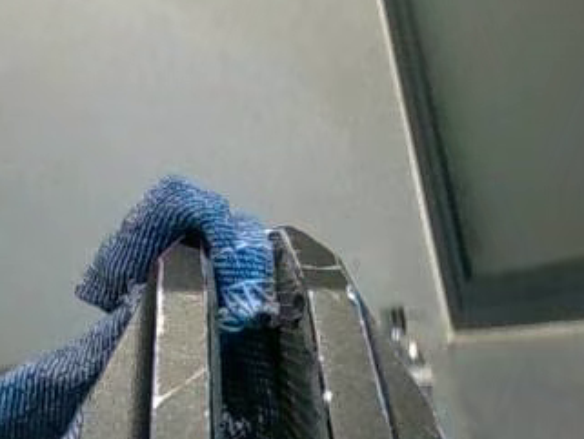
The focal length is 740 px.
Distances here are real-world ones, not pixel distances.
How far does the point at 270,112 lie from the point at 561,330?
39.7 centimetres

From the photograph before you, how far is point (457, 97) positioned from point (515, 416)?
393mm

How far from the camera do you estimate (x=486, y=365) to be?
3.069 feet

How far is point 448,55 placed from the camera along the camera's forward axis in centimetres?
100.1

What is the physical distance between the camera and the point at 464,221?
0.977m

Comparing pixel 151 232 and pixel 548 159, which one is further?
pixel 548 159

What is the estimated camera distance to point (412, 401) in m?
0.083

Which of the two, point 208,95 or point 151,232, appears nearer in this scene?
point 151,232

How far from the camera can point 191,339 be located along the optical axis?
3.33 inches

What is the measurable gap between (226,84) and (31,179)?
25.4 cm

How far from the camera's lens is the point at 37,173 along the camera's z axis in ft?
2.399

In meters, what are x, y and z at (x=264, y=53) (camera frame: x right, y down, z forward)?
(-0.033, -0.199, 0.881)

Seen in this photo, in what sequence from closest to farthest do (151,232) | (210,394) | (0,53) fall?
(210,394) < (151,232) < (0,53)

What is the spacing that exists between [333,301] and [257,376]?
0.014 metres

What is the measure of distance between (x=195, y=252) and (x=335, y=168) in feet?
2.670

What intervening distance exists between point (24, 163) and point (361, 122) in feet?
1.373

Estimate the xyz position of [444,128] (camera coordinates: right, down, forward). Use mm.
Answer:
(198, -121, 998)

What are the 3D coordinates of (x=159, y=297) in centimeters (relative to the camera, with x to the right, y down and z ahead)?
(-1.6, 1.0, 9.0)

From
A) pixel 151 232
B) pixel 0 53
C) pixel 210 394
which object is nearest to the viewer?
pixel 210 394

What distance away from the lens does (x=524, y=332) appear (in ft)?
2.936

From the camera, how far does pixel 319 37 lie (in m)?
0.919

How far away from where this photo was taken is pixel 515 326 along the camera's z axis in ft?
3.016
